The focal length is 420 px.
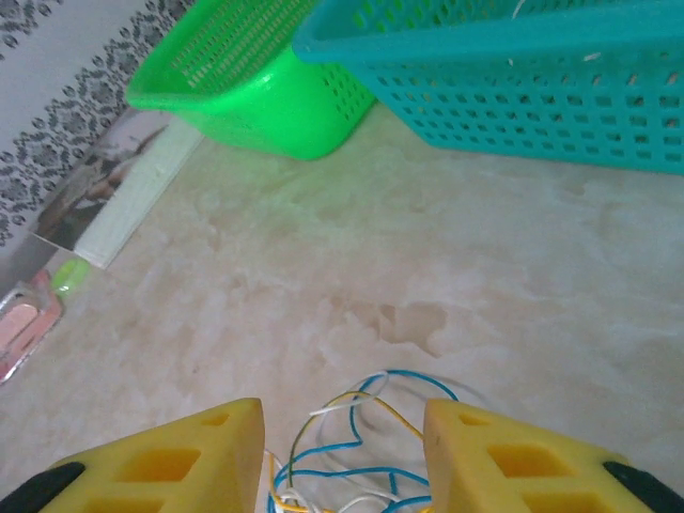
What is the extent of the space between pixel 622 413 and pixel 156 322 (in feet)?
1.032

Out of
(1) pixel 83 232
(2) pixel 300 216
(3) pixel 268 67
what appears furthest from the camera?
(1) pixel 83 232

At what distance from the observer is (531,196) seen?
0.225 metres

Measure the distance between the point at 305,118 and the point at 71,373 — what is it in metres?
0.297

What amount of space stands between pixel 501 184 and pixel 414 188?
0.056 metres

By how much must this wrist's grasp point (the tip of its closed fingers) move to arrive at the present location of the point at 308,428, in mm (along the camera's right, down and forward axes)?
(-18, 51, 124)

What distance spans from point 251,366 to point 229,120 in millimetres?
176

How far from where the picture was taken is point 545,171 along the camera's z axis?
0.750 ft

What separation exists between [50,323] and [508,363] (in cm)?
44.4

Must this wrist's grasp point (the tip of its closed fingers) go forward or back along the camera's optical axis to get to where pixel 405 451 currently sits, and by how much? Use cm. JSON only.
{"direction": "forward", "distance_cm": 9.3}

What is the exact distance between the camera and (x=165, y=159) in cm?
46.1

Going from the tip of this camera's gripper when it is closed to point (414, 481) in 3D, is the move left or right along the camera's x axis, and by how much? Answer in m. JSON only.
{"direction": "right", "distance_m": 0.030}

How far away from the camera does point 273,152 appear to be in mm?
366

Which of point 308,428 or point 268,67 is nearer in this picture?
point 308,428

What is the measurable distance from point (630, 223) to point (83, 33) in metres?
0.682

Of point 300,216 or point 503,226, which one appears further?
point 300,216

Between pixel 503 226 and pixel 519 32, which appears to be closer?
pixel 519 32

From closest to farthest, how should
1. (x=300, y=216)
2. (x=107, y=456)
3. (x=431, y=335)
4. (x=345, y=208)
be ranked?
(x=107, y=456), (x=431, y=335), (x=345, y=208), (x=300, y=216)

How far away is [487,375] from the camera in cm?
18.6

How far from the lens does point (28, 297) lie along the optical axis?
45.7 cm

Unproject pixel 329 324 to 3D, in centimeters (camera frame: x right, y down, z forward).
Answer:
(-0.7, 3.7, 24.8)

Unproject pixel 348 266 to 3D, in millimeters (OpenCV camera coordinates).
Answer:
(4, 4, 265)

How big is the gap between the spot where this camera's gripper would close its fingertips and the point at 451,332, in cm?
12.5

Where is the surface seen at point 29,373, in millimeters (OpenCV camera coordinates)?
(-301, 108, 400)

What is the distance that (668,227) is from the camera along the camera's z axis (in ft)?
0.595

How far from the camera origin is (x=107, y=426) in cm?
29.9

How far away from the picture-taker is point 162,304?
348 millimetres
